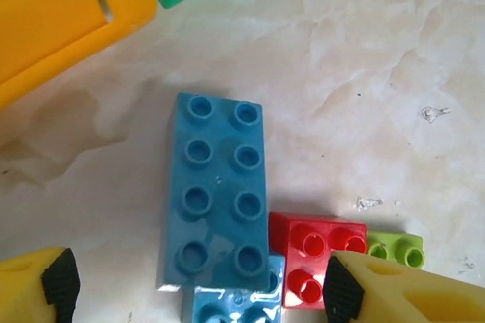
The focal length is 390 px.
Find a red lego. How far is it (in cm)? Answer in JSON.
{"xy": [316, 258], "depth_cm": 14.1}
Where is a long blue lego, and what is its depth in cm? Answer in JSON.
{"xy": [213, 193], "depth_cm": 12.2}
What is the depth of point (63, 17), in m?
0.113
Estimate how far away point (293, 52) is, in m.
0.165
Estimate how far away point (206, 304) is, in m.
0.134
